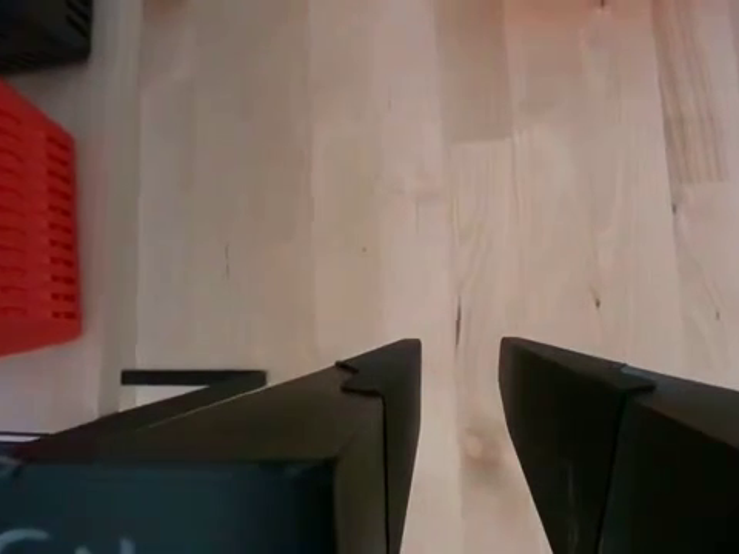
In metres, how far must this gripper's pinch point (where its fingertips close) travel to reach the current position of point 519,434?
0.022

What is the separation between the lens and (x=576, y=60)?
362 millimetres

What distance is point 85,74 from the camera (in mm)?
416

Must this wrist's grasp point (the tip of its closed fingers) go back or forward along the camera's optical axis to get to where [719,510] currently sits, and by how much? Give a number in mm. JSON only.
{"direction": "back", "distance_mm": 65}

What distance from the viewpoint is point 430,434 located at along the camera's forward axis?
313mm

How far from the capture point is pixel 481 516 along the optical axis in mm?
293

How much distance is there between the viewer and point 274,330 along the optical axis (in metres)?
0.356

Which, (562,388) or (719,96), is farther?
(719,96)

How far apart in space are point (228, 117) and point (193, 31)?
0.099 meters

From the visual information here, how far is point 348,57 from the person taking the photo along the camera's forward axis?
405mm

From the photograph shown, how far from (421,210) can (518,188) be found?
0.070 m

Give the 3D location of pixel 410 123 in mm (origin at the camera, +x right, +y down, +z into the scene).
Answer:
(31, -116, 376)

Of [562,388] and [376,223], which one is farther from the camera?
[376,223]

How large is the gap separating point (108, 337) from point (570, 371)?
380 mm

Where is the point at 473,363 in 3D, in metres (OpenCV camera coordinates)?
(0.068, 0.057, 0.319)

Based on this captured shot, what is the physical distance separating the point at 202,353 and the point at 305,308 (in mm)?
80

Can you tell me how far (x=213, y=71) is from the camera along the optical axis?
42.7cm

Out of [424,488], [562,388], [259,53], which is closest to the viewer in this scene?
[562,388]

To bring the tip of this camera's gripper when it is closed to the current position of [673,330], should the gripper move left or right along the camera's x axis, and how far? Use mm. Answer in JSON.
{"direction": "right", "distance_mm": 172}

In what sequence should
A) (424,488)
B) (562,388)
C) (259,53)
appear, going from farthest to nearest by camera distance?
(259,53)
(424,488)
(562,388)

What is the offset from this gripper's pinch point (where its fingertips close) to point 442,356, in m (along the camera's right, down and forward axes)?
(0.029, 0.032, 0.217)

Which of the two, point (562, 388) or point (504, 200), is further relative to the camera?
point (504, 200)

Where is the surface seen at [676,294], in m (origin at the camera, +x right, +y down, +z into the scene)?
(0.197, 0.011, 0.303)

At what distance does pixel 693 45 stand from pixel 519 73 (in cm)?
12.6

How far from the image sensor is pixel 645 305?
305 millimetres

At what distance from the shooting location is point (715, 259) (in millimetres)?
303

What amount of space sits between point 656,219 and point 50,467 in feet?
1.176
